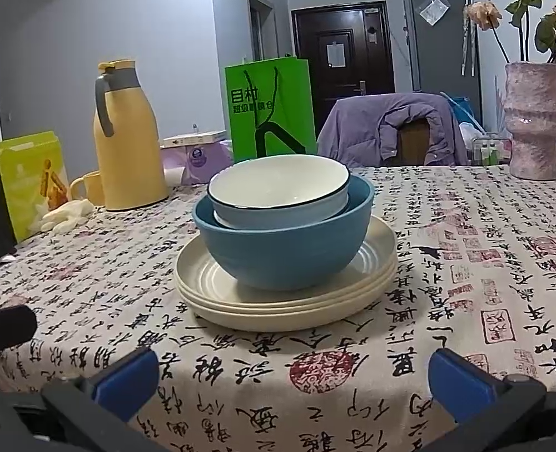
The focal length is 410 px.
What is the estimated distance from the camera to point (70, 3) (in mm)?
3256

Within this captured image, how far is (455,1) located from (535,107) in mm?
2822

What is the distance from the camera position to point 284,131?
906 mm

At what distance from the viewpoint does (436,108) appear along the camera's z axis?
1415 millimetres

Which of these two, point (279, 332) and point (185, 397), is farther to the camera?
point (279, 332)

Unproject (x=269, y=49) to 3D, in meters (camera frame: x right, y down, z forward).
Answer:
(-0.111, -2.010, 4.416)

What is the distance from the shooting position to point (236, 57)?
3433 mm

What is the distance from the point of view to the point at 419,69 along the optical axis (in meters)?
3.11

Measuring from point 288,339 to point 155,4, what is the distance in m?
3.56

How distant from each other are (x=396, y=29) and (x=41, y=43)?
4.06 meters

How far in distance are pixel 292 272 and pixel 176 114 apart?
326.5 centimetres

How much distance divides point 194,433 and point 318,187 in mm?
217

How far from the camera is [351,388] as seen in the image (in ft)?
0.78

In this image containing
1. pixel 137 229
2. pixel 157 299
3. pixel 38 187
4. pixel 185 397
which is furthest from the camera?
pixel 38 187

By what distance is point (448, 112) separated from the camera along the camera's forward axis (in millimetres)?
1422

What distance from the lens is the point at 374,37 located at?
185.97 inches

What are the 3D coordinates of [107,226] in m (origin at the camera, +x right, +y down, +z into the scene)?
(-0.319, -0.003, 0.732)

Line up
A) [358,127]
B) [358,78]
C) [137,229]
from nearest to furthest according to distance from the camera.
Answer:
[137,229]
[358,127]
[358,78]

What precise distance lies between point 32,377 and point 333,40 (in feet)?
17.36

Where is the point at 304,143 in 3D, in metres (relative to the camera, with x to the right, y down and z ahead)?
(0.057, -0.183, 0.904)

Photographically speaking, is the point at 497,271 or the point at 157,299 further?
the point at 157,299

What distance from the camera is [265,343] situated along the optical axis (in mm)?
298

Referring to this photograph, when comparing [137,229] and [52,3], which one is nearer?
[137,229]
